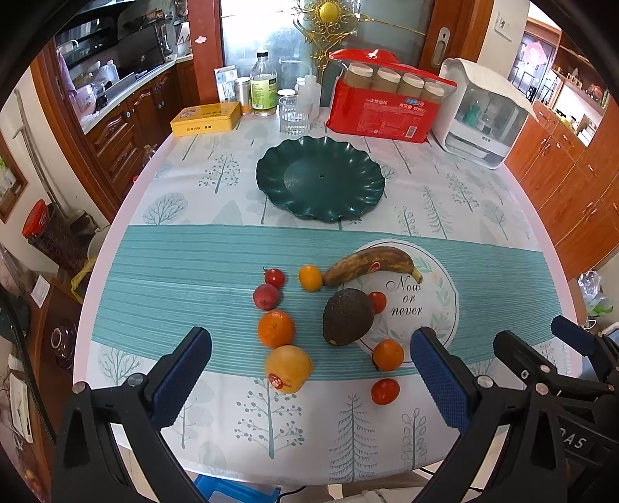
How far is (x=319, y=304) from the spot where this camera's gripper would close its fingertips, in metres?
0.19

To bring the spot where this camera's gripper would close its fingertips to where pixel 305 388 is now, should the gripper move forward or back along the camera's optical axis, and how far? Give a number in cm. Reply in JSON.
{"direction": "forward", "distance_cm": 13.1}

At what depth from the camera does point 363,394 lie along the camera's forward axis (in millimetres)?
261

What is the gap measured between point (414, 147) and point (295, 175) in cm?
36.5

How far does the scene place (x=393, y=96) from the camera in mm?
426

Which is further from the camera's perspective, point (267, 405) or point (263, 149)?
point (263, 149)

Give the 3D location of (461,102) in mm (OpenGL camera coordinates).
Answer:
(396, 413, -415)

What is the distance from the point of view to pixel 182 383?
0.255 ft

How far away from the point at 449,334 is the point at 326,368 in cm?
19.5

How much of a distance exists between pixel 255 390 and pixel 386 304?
0.21 metres

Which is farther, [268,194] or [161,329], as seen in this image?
[268,194]

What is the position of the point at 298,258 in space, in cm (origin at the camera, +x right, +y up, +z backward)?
(-1.4, 0.5, -35.2)

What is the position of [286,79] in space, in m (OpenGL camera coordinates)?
(-0.065, 0.558, -0.569)

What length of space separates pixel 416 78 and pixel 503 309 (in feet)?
1.77

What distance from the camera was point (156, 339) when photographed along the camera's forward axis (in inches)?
10.74

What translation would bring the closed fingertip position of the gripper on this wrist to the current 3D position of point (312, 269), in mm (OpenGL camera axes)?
(6, 25, -183)

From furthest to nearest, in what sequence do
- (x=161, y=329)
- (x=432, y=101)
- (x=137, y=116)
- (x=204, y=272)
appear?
(x=137, y=116) > (x=432, y=101) > (x=204, y=272) > (x=161, y=329)

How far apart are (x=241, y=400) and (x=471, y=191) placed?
0.65 m

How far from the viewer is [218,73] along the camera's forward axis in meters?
0.49

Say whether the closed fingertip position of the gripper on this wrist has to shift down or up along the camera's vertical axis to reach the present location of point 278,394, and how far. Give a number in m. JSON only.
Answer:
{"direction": "down", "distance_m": 0.125}

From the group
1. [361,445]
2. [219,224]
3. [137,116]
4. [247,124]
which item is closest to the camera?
[361,445]

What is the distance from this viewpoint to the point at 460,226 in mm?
415

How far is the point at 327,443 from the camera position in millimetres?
227

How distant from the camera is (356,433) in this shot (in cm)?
23.4

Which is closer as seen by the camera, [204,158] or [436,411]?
[436,411]

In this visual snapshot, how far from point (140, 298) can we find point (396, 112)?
657 millimetres

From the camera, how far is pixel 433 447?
21.8 centimetres
